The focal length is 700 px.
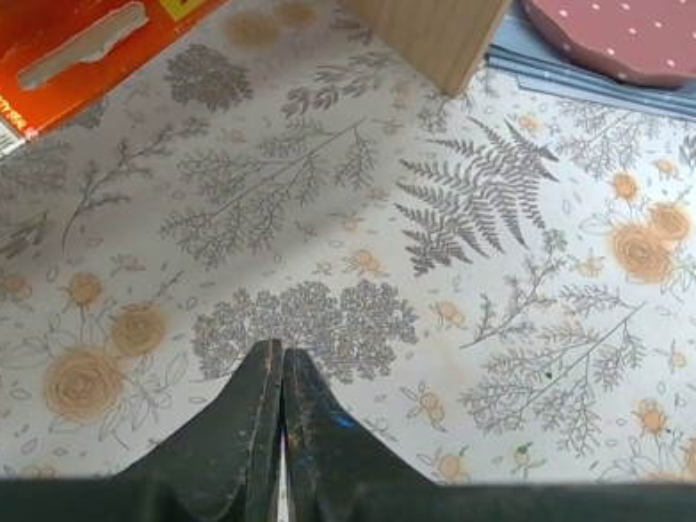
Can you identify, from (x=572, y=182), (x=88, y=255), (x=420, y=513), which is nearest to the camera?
(x=420, y=513)

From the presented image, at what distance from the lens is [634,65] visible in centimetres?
56.9

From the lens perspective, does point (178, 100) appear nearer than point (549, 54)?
Yes

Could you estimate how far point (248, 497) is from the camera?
72mm

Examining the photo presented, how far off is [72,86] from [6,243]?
262mm

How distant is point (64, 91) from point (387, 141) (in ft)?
1.133

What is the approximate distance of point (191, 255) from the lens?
40.4 cm

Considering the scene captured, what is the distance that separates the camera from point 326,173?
45.8 centimetres

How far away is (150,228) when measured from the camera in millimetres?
406

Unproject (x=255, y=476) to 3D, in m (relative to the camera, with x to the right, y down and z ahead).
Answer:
(-0.011, 0.025, 0.080)

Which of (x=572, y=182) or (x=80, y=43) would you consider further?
(x=572, y=182)

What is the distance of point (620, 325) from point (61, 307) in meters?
0.337

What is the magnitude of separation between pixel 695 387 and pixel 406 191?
214 millimetres

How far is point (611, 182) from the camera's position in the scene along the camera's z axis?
1.687 ft

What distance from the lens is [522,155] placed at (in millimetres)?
507

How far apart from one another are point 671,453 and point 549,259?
13.5cm

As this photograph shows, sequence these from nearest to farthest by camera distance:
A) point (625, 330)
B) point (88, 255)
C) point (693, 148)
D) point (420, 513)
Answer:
point (420, 513) < point (88, 255) < point (625, 330) < point (693, 148)

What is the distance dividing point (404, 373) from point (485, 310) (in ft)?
0.229

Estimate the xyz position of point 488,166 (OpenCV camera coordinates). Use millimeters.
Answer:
(96, -65, 494)

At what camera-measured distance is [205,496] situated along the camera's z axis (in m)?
0.071

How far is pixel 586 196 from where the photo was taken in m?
0.501

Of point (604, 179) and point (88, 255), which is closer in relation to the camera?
point (88, 255)

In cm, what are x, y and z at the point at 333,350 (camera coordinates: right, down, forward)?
(-0.9, 5.0, 39.5)
